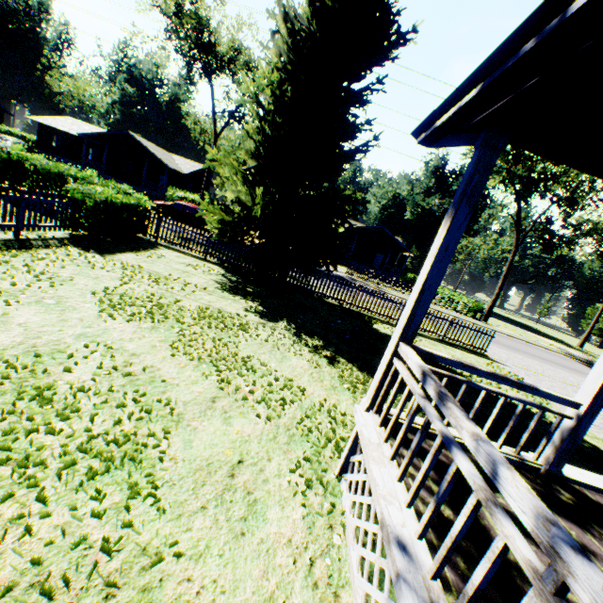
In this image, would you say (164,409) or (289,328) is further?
(289,328)

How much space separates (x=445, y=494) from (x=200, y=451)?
280 cm

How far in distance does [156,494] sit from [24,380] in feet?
8.01

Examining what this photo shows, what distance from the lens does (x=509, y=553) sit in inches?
99.9

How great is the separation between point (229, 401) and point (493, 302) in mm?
35458

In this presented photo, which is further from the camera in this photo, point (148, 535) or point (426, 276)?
point (426, 276)

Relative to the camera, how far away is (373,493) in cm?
266

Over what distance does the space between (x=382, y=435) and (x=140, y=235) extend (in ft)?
49.7

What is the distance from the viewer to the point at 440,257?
3359mm

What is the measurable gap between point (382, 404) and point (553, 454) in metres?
2.34

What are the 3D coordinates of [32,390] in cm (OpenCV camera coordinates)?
(-333, 110, 373)

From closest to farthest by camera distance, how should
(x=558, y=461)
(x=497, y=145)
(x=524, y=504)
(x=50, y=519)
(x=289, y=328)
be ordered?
(x=524, y=504) → (x=50, y=519) → (x=497, y=145) → (x=558, y=461) → (x=289, y=328)

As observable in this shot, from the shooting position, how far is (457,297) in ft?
112

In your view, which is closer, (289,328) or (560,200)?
(289,328)

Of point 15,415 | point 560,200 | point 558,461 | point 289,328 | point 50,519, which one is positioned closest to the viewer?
point 50,519

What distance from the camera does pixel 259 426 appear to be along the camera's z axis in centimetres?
452

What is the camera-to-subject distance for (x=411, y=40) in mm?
11227

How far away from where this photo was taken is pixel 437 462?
3438mm

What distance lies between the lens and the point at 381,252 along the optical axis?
151ft

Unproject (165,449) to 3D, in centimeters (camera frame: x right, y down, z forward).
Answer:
(-158, 172, 350)

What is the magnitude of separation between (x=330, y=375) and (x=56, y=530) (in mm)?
5280

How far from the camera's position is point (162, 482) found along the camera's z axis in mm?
3164

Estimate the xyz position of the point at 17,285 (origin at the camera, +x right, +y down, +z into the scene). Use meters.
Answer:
(-5.69, -0.33, 6.04)
